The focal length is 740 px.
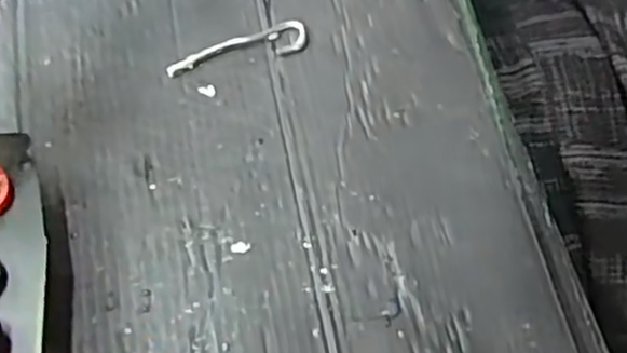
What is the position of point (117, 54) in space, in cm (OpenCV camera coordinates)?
(-6.5, -4.0, 24.6)

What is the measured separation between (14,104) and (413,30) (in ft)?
0.436

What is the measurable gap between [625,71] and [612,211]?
69 millimetres

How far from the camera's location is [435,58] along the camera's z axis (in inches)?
9.84

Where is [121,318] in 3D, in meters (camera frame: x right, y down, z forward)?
(-0.053, 0.039, 0.205)

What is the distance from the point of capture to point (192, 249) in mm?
215

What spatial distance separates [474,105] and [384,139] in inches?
1.30

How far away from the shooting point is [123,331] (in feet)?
0.668

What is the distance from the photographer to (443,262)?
21.5cm

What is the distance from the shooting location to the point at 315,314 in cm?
20.7

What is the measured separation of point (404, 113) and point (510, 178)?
1.55 inches

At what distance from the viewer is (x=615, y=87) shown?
374mm

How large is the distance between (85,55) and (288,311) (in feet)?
0.360

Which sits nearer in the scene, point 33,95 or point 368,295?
point 368,295

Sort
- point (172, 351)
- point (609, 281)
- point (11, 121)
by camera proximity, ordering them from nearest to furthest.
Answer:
point (172, 351) → point (11, 121) → point (609, 281)

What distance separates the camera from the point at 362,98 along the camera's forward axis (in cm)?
24.2

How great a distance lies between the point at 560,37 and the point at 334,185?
0.727 feet

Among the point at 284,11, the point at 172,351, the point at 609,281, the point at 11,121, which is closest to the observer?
the point at 172,351

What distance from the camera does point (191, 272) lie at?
0.212 meters

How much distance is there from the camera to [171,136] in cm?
23.3

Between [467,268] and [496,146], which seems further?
[496,146]

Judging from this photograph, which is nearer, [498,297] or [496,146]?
[498,297]

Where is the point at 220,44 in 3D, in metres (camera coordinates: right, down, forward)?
(-0.031, -0.044, 0.246)
